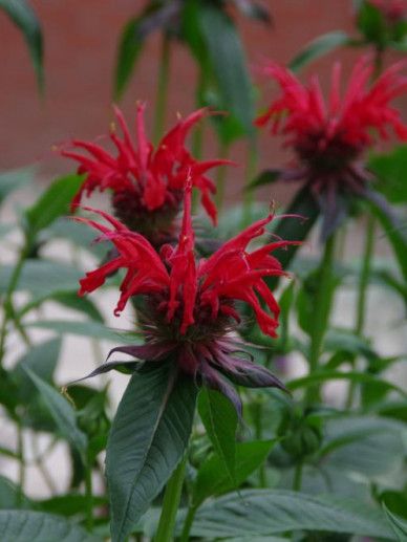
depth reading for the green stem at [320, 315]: 23.0in.
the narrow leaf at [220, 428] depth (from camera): 16.7in.
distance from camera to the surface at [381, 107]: 24.0in.
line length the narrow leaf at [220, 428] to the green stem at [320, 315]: 6.6in.
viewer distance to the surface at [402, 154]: 25.7in.
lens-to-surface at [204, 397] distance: 17.1in.
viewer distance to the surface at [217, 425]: 16.7in.
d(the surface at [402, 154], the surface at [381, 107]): 1.8in.
